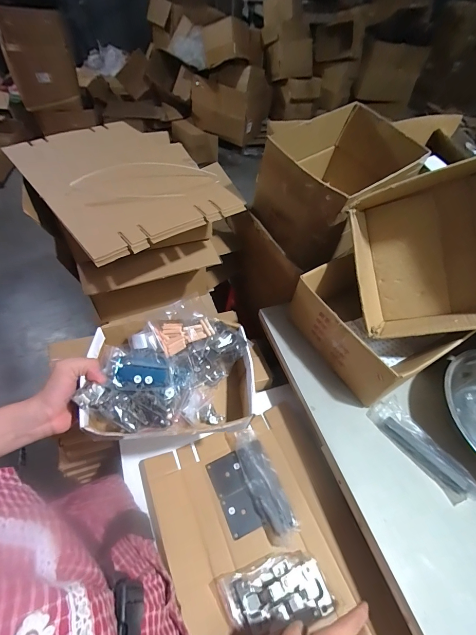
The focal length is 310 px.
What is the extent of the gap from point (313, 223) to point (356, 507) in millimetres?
547

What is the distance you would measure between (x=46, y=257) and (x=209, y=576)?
203.8 centimetres

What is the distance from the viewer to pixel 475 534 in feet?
1.437

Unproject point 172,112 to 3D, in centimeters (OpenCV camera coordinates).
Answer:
(-49.9, -155.8, 235.1)

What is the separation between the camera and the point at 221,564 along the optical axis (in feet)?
1.562

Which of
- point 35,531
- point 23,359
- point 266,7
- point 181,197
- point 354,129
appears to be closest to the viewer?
point 35,531

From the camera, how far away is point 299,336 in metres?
0.654

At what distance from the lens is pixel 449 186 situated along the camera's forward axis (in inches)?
21.26

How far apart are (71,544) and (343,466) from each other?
1.322ft

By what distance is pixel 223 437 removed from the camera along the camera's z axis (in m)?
0.598

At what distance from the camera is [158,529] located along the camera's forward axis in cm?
49.9

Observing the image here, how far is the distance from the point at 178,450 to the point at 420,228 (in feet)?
2.041

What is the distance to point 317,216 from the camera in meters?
0.664

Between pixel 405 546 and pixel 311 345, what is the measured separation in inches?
13.40

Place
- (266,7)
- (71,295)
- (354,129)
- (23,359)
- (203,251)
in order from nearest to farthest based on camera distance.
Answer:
(203,251) → (354,129) → (23,359) → (71,295) → (266,7)

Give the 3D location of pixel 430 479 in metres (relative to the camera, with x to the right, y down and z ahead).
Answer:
(0.300, 0.253, 0.482)

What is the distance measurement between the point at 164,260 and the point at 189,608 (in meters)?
0.612

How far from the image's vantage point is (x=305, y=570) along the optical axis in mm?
463

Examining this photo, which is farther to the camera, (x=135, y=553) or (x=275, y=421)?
(x=275, y=421)

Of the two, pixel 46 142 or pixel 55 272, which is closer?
pixel 46 142

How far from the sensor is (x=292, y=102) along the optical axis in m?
2.297

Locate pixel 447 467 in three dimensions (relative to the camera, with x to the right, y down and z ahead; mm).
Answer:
(323, 230, 475)

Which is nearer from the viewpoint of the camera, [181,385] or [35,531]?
[35,531]
